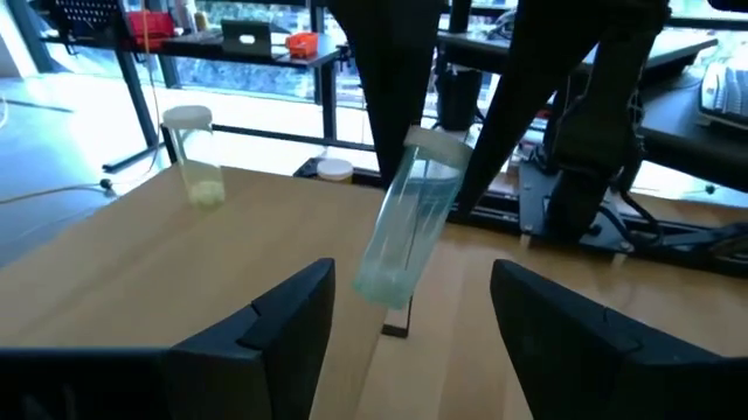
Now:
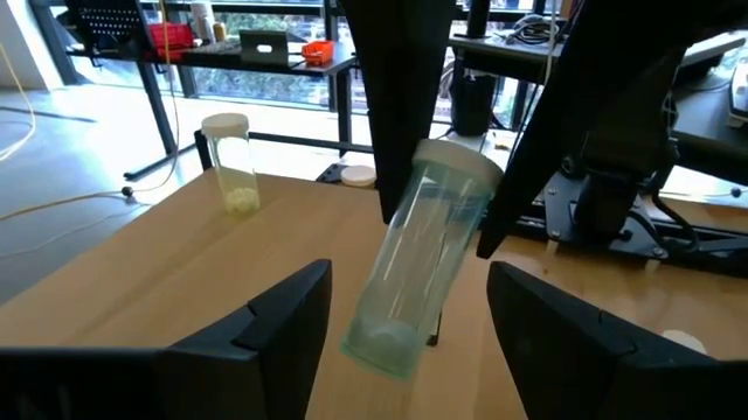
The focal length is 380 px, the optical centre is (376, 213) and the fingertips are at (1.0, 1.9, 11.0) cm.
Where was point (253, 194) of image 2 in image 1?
[218, 187]
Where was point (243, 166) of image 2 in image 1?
[209, 159]
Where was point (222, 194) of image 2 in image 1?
[186, 187]
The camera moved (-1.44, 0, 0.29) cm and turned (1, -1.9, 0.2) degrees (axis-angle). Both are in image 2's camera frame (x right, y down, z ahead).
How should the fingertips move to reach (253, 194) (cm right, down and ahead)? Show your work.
In image 1: (218, 187)
Lens distortion: small
With the camera's turn undone = (218, 187) rotated by (-1, 1.9, -0.2) degrees = (233, 194)
Parallax in x = 233 - 253 = -20 px
Pixels from centre = 233 - 376 = -143 px
Depth = (focal length · move right - pixels from centre · move ahead) / parallax = (380 · (-1.44) - (-143) · 0.29) / (-20) = (-547.2 - (-41.47)) / (-20) = -505.73 / (-20) = 25.3 cm
Right of the camera = (x - centre x) · depth / focal length = (253 - 376) · 25.3 / 380 = -8.2 cm
Down from the camera = (y - centre y) · depth / focal length = (194 - 213) · 25.3 / 380 = -1.3 cm
From the fingertips = (right, down, depth) - fingertips = (-8.2, -1.3, 25.3) - (1.0, 1.9, 11.0) = (-9.2, -3.2, 14.3) cm
Is that point where the fingertips would close? no
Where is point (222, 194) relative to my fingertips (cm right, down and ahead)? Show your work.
In image 1: (186, 187)
Lens distortion: small
With the camera's turn undone = (186, 187) rotated by (-1, 1.9, -0.2) degrees = (202, 195)
Parallax in x = 202 - 222 = -20 px
Pixels from centre = 202 - 376 = -174 px
Depth = (focal length · move right - pixels from centre · move ahead) / parallax = (380 · (-1.44) - (-174) · 0.29) / (-20) = (-547.2 - (-50.46)) / (-20) = -496.74 / (-20) = 24.8 cm
Right of the camera = (x - centre x) · depth / focal length = (222 - 376) · 24.8 / 380 = -10.1 cm
Down from the camera = (y - centre y) · depth / focal length = (194 - 213) · 24.8 / 380 = -1.2 cm
From the fingertips = (right, down, depth) - fingertips = (-10.1, -1.2, 24.8) - (1.0, 1.9, 11.0) = (-11.1, -3.1, 13.8) cm
Is that point where the fingertips would close? no
